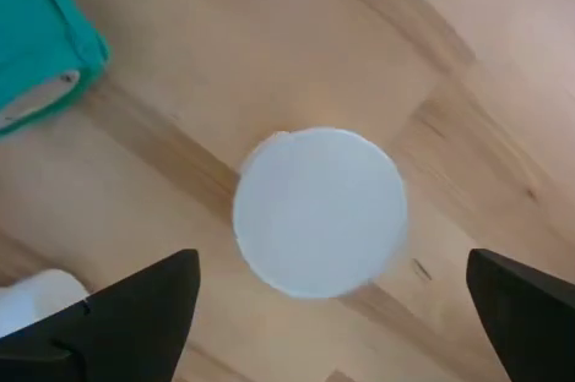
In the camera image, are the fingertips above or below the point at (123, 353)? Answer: above
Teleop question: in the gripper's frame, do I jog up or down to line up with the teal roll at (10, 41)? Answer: up
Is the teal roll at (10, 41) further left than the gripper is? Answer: yes
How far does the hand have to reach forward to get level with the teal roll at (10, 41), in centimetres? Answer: 2 centimetres
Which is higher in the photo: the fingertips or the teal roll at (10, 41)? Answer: the teal roll at (10, 41)
